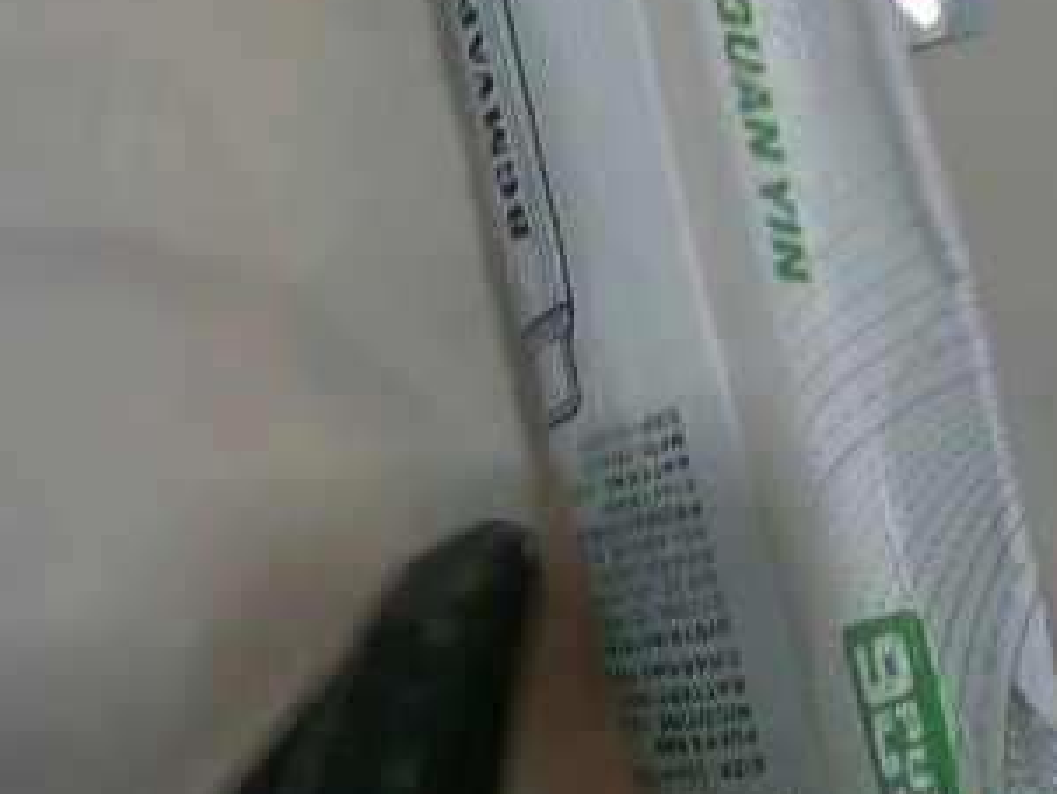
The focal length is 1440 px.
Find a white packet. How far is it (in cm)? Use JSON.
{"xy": [729, 253], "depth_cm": 9.5}
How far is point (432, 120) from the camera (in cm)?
11.4
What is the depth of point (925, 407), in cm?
9.6
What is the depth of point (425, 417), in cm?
11.0
